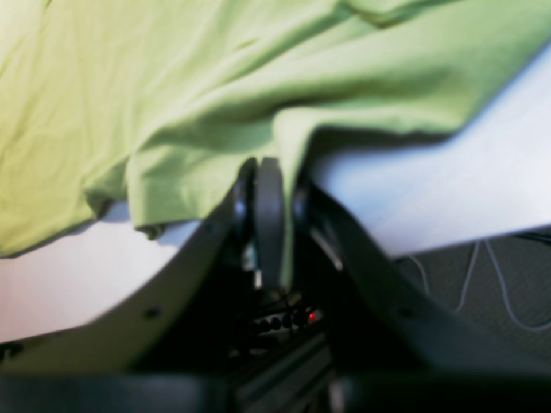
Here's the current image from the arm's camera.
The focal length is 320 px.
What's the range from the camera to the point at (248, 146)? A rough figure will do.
136 millimeters or so.

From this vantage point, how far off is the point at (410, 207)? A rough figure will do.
Close to 108 millimeters.

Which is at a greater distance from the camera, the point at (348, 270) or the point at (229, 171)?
The point at (229, 171), by depth.

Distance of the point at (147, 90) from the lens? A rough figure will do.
175 millimeters or so.

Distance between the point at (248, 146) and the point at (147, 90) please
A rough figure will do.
Roughly 81 millimeters.

